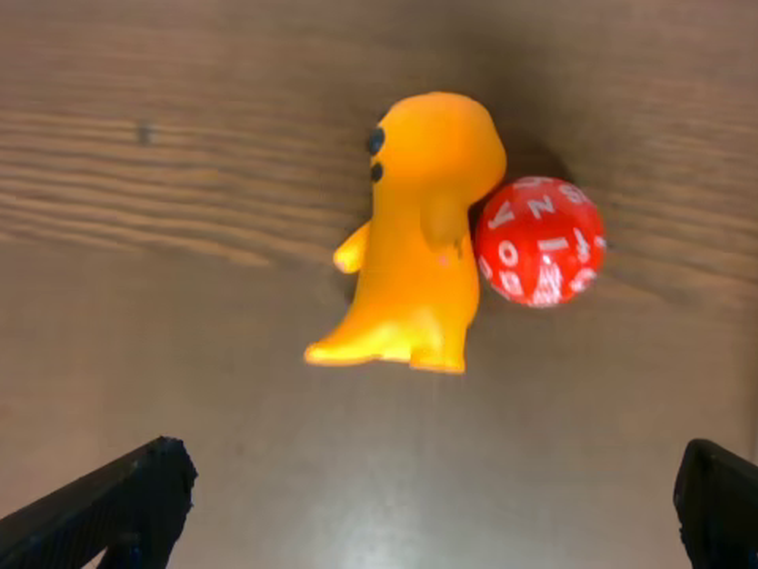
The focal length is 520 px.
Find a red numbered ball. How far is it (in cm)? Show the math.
Location: (540, 239)
Edge pixels: (476, 241), (604, 241)
Apparent span = 604 - 476 = 128 px
Physical span ≈ 5.9 cm
Distance from the camera = focal length * physical span / apparent span = 520 * 5.9 / 128 = 24.0 cm
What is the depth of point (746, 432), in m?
0.275
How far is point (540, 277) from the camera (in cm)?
23.4
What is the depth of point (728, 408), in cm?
27.7
